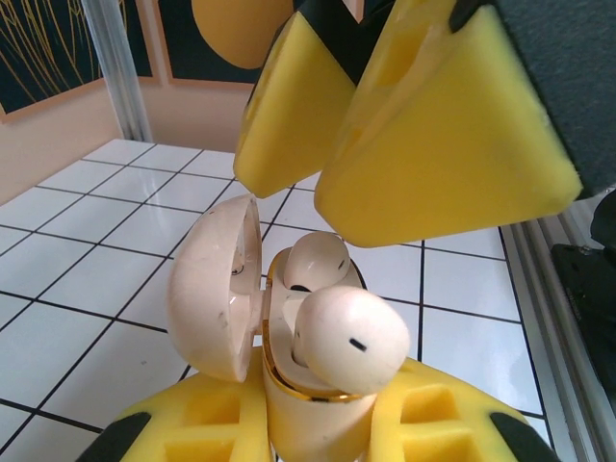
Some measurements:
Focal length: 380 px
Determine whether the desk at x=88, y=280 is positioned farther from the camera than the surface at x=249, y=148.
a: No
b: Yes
b
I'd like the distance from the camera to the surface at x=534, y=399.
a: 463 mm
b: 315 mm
b
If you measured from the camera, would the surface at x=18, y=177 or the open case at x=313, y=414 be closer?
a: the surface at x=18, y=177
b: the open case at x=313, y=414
b
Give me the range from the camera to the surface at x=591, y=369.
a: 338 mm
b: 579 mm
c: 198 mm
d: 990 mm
a
